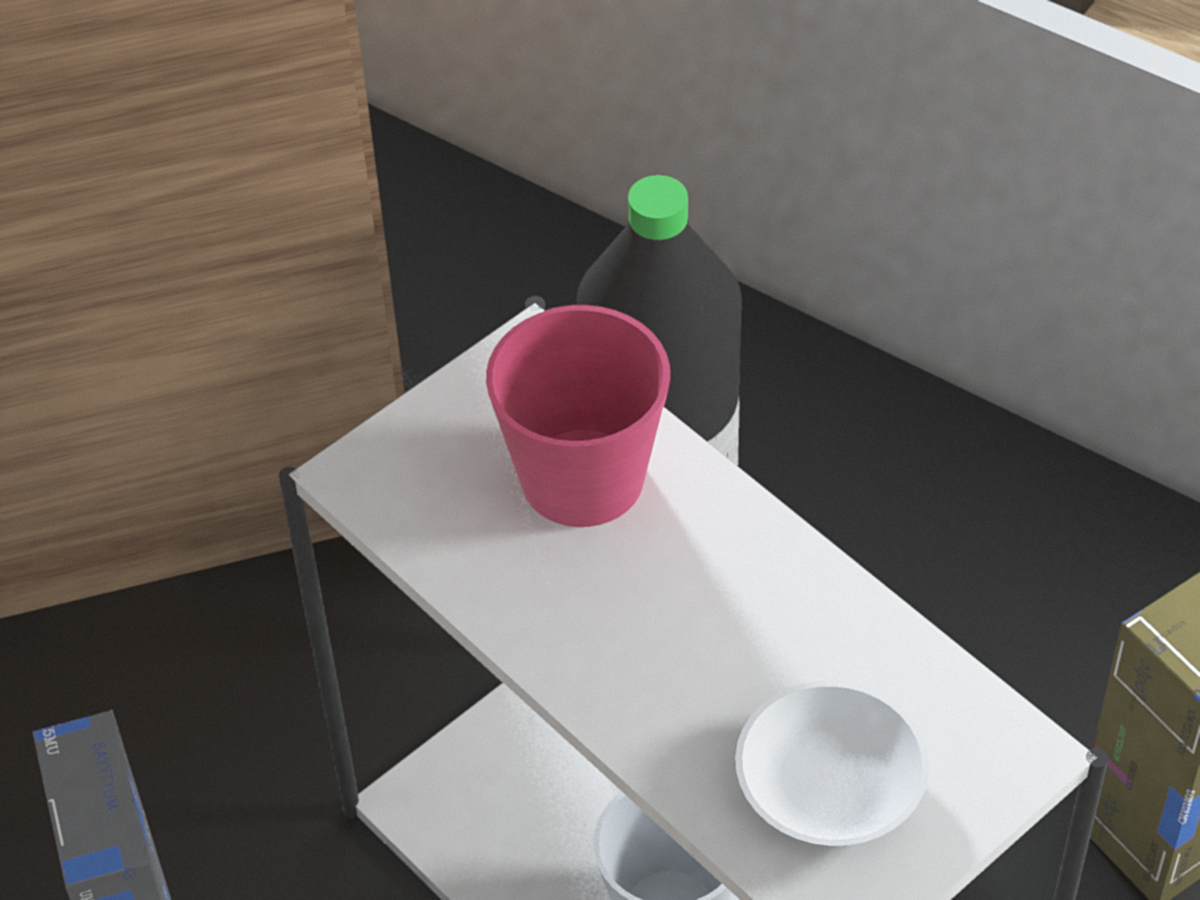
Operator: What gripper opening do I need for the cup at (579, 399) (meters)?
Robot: Something like 0.078 m.
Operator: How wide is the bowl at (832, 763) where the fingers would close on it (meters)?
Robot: The bowl at (832, 763): about 0.081 m.
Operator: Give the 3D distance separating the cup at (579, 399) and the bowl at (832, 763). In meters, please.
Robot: It's about 0.220 m.
